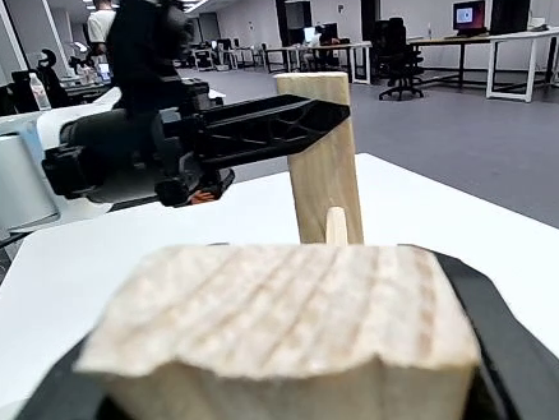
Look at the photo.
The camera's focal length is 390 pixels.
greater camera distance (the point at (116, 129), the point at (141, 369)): The point at (116, 129)
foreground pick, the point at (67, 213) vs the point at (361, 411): The point at (361, 411)
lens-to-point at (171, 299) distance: 6 centimetres
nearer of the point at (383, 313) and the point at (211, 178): The point at (383, 313)
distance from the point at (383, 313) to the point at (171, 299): 3 centimetres
